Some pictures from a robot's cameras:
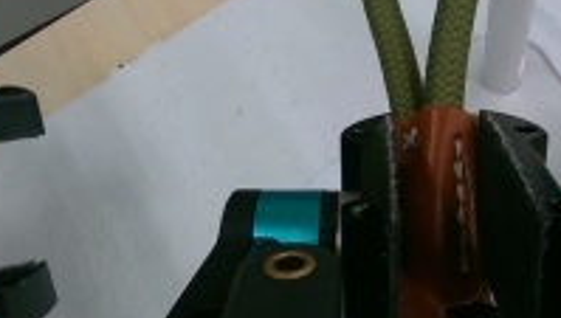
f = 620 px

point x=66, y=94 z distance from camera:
409 mm
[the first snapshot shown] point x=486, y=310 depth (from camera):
95 mm
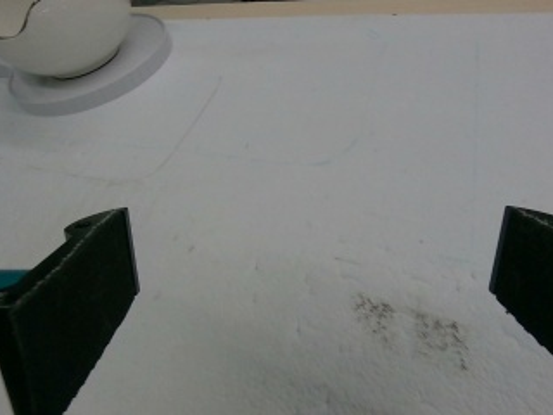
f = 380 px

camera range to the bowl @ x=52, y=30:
297 mm
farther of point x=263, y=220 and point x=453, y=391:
point x=263, y=220
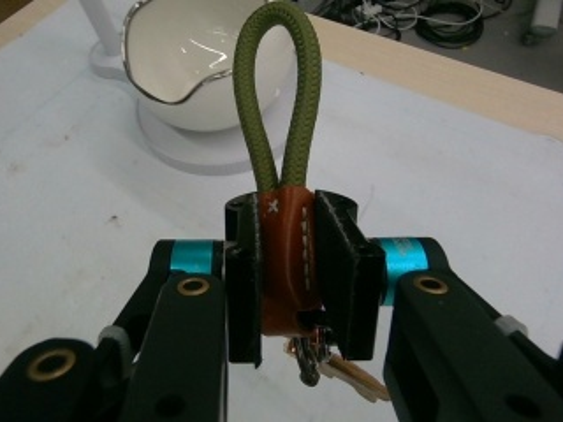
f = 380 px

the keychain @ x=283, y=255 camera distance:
97 mm
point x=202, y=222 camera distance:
298 mm
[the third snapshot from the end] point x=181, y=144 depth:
355 mm
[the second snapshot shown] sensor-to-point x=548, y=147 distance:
221 mm
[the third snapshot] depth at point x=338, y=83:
364 mm
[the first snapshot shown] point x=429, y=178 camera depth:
98 mm
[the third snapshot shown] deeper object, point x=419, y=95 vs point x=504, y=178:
point x=419, y=95
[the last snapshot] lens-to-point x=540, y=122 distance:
341 mm
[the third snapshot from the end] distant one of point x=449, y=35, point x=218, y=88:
point x=218, y=88
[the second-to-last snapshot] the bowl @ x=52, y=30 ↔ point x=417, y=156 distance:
296 mm
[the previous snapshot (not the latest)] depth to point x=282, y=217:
223 mm
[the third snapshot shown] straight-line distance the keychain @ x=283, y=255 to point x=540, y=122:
338 mm
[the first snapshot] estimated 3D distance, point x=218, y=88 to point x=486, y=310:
288 mm
